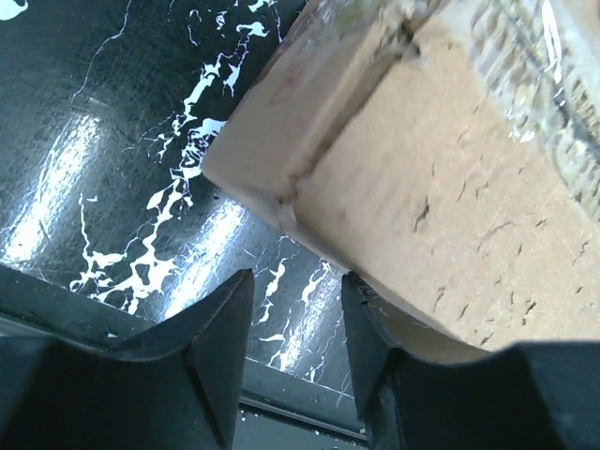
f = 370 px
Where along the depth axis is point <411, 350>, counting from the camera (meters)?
It's roughly 0.069 meters from the lens.
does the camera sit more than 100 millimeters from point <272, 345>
yes
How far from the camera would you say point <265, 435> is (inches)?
About 13.0 inches from the camera.
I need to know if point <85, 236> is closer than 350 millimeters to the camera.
yes
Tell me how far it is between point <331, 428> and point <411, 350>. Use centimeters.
Roughly 34.3 centimeters.
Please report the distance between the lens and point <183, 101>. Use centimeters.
I'd say 25.6 centimeters.
